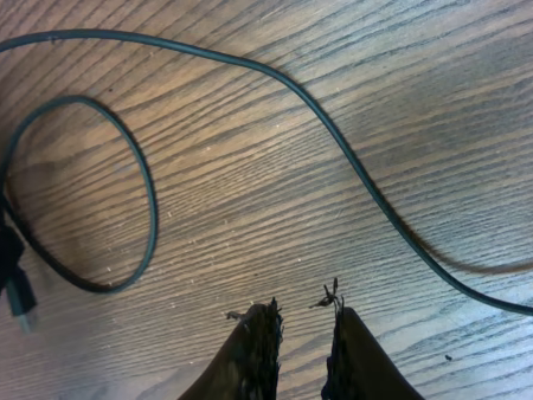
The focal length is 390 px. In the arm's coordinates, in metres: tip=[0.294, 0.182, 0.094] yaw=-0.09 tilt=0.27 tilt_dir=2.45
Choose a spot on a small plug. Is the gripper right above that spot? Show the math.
Small plug: pixel (23, 303)
Spot straight below the gripper: (357, 200)
Offset right in the image: about -0.224 m
Offset up in the image: about -0.088 m
Image right, in the arm's axes = (cos(yaw), sin(yaw)) = (cos(-0.09), sin(-0.09)) = (0.996, -0.090)
Image up, in the arm's axes = (-sin(yaw), cos(yaw)) = (0.090, 0.996)
Move = offset right * image right + offset up * image up = -0.224 * (0.996, -0.090) + (-0.088) * (0.090, 0.996) = (-0.231, -0.067) m
Target = tip + move = (0.294, 0.182) + (-0.231, -0.067) = (0.063, 0.115) m
Length of the move = sqrt((-0.231)^2 + (-0.067)^2) = 0.241 m
Lined up (within 0.02 m)? 0.241 >= 0.02, so no
